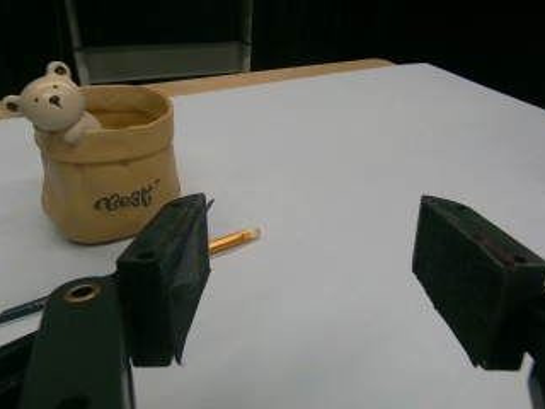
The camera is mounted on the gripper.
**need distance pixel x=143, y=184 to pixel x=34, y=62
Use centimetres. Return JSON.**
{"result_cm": 156.6}

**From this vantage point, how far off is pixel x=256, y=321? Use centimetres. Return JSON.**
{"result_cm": 19.9}

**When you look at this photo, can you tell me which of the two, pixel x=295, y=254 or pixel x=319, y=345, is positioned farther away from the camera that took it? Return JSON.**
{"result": "pixel x=295, y=254"}

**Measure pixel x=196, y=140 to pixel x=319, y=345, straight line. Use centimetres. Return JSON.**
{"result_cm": 23.1}

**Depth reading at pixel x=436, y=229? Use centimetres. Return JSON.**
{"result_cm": 9.0}

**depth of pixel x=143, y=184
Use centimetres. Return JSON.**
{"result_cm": 22.2}

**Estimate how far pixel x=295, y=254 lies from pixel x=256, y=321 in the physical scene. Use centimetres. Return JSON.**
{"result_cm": 5.8}

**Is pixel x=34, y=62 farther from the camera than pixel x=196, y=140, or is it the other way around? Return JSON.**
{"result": "pixel x=34, y=62"}

